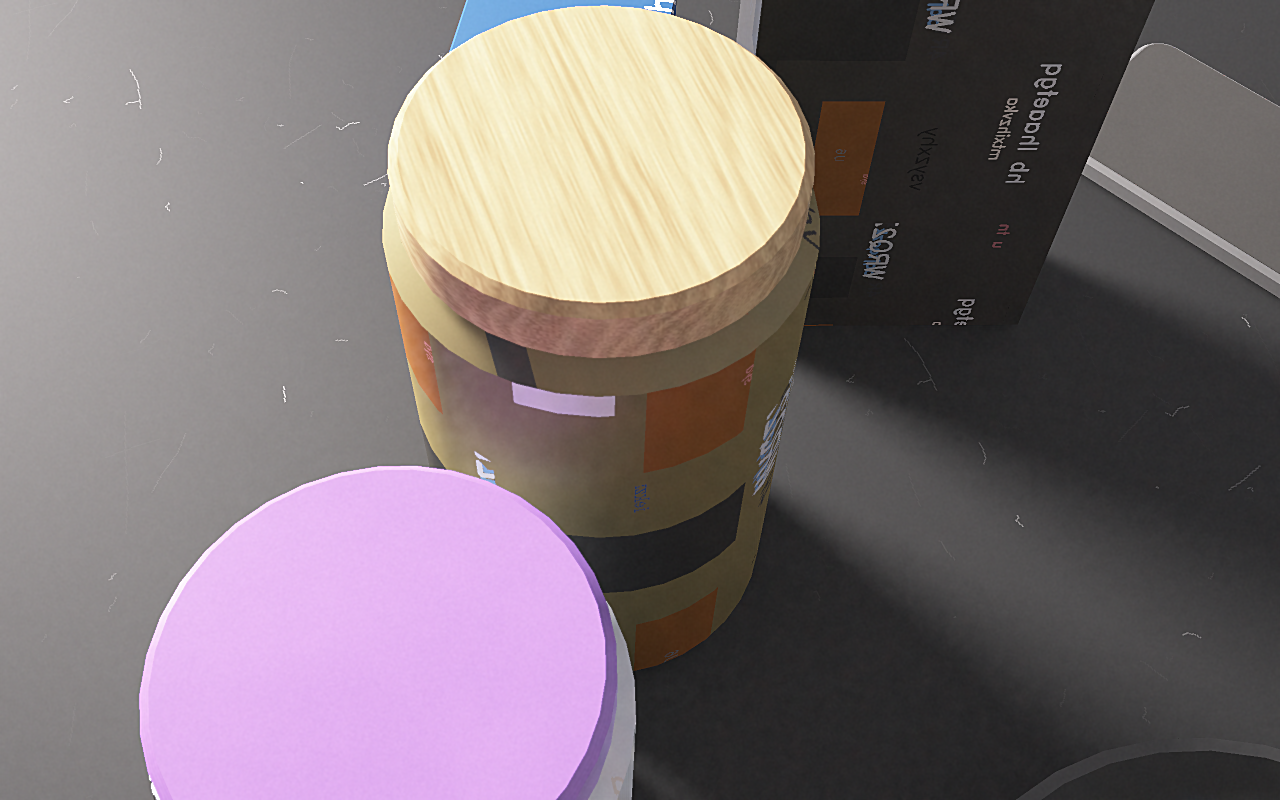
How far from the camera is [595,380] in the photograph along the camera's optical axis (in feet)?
0.775

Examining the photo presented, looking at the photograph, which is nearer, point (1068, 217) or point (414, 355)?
point (414, 355)

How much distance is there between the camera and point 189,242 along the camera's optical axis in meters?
0.425

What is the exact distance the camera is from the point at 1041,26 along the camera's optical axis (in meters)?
0.315

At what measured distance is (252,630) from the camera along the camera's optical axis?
9.11 inches

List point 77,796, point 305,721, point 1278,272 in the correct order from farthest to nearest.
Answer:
point 1278,272, point 77,796, point 305,721

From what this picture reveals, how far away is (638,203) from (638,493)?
0.061m

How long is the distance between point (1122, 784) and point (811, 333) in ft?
0.528

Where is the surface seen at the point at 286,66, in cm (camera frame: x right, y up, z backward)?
(-12.3, 11.6, -47.0)

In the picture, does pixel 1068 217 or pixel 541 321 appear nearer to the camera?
pixel 541 321

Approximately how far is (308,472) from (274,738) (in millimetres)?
165

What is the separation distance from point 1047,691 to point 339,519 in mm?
198

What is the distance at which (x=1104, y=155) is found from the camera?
17.45 inches

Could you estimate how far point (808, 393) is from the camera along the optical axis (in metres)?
0.398

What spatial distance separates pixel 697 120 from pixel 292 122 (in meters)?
0.248

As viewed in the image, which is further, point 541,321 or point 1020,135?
point 1020,135

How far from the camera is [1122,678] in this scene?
1.149ft

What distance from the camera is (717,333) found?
0.239 metres

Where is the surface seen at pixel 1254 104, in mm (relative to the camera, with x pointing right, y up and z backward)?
(209, 100, -458)

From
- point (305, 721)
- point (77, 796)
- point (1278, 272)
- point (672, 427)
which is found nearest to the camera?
point (305, 721)

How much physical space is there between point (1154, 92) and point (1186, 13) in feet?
0.188

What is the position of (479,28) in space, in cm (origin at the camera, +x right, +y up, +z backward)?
(-5.3, 12.2, -44.2)

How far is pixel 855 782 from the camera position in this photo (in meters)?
0.333
